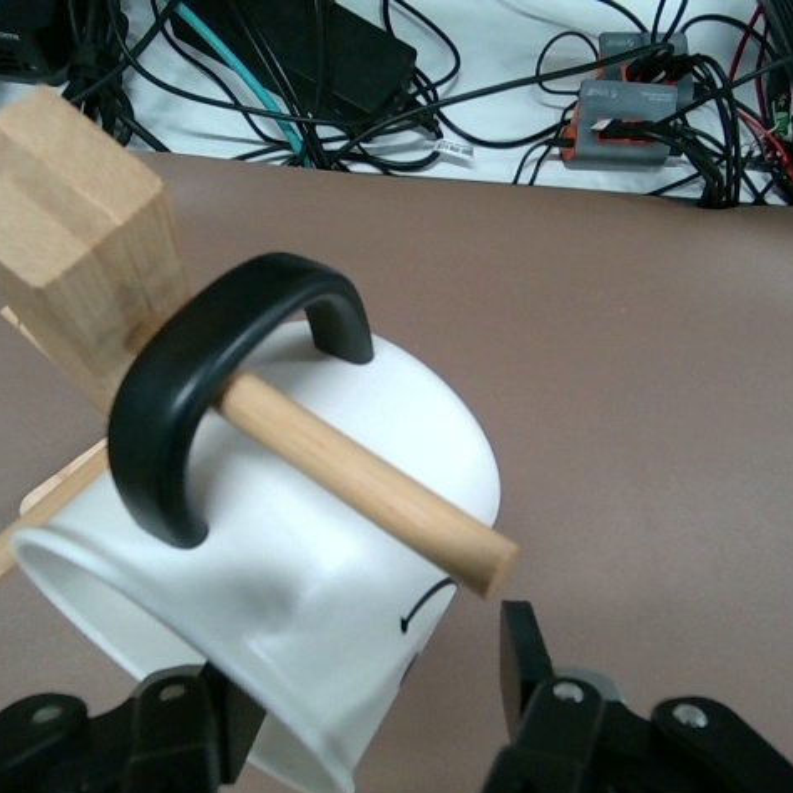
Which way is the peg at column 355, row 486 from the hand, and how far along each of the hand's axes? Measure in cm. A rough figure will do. Left: 0 cm, up: 5 cm, back: 5 cm
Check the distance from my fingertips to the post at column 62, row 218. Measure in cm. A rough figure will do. 12 cm
